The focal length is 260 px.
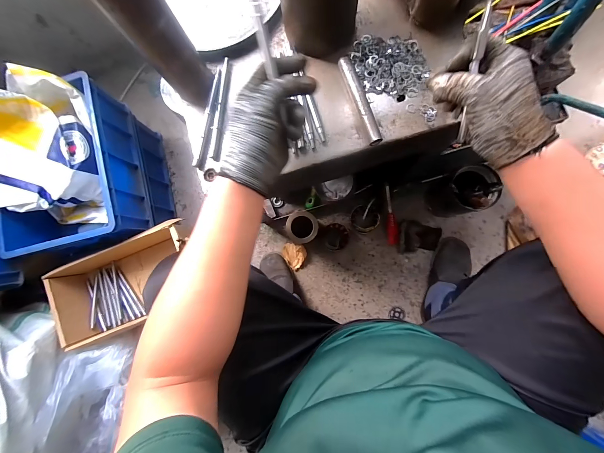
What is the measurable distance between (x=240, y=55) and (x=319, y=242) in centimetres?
54.0

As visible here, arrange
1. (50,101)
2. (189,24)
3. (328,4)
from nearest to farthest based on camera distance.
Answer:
1. (328,4)
2. (189,24)
3. (50,101)

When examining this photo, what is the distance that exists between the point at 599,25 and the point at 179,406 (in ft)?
4.853

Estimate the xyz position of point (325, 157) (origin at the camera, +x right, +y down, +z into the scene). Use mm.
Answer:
(37, -109, 414)

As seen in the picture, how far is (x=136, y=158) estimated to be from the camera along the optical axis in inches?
29.50

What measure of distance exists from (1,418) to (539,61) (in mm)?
1193

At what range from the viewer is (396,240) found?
0.803 meters

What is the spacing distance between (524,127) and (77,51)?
1.302 meters

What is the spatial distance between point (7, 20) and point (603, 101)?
1.814 m

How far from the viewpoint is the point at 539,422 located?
24.0cm

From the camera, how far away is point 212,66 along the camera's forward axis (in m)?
0.428

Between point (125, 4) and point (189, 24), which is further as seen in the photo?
point (189, 24)

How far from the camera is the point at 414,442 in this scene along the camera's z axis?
0.823 feet

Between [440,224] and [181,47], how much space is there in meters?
0.779

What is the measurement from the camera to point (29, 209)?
0.640 metres

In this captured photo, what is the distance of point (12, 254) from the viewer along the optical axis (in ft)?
1.965

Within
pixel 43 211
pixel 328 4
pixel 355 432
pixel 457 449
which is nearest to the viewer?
pixel 457 449

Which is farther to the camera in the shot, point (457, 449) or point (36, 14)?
point (36, 14)

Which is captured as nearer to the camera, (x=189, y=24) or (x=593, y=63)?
(x=189, y=24)

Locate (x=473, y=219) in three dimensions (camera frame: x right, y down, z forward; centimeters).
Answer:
(52.8, -2.2, 81.0)

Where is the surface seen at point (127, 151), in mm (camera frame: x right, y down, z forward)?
(-483, -207, 728)

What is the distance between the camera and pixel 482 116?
0.914ft

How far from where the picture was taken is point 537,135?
0.269 m
